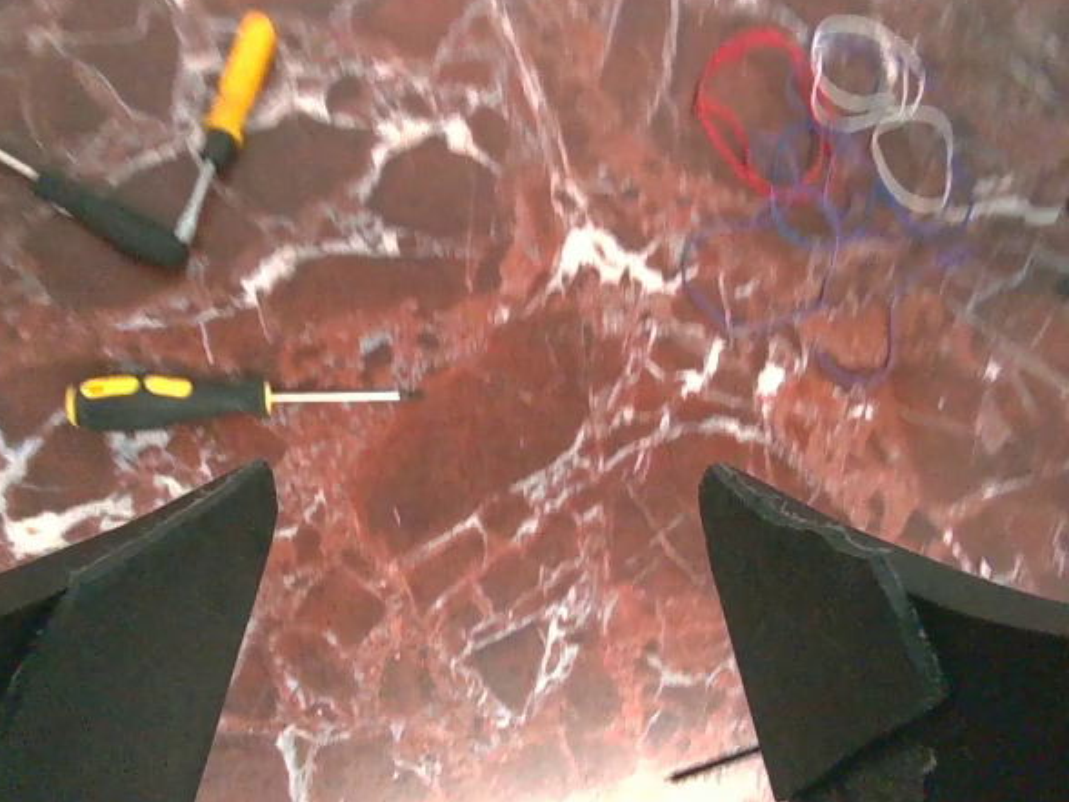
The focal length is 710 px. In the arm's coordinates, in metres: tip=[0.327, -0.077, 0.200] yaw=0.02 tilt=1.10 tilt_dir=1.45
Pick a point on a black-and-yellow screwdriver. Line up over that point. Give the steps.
Black-and-yellow screwdriver: at (129, 401)
Going straight down, the gripper lands at: (368, 506)
Offset right in the picture ~ -0.106 m
Offset up in the picture ~ 0.043 m
Picture right, in the arm's axes = (cos(yaw), sin(yaw)) = (cos(0.02), sin(0.02)) = (1.000, 0.020)
Picture up, in the arm's axes = (-sin(yaw), cos(yaw)) = (-0.020, 1.000)
Move = offset right * picture right + offset up * picture up = -0.106 * (1.000, 0.020) + 0.043 * (-0.020, 1.000) = (-0.107, 0.041) m
New position = tip + move = (0.327, -0.077) + (-0.107, 0.041) = (0.220, -0.036) m
Distance to move = sqrt((-0.107)**2 + 0.041**2) = 0.115 m
Lined up before the move (within 0.02 m)? 0.115 >= 0.02, so no
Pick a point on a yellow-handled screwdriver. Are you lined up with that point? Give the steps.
Yellow-handled screwdriver: at (251, 55)
Going straight down, the gripper lands at: (368, 506)
Offset right in the picture ~ -0.069 m
Offset up in the picture ~ 0.225 m
Picture right, in the arm's axes = (cos(yaw), sin(yaw)) = (cos(0.02), sin(0.02)) = (1.000, 0.020)
Picture up, in the arm's axes = (-sin(yaw), cos(yaw)) = (-0.020, 1.000)
Move = offset right * picture right + offset up * picture up = -0.069 * (1.000, 0.020) + 0.225 * (-0.020, 1.000) = (-0.074, 0.224) m
New position = tip + move = (0.327, -0.077) + (-0.074, 0.224) = (0.253, 0.147) m
Distance to move = sqrt((-0.074)**2 + 0.224**2) = 0.236 m
Lined up (within 0.02 m)? 0.236 >= 0.02, so no
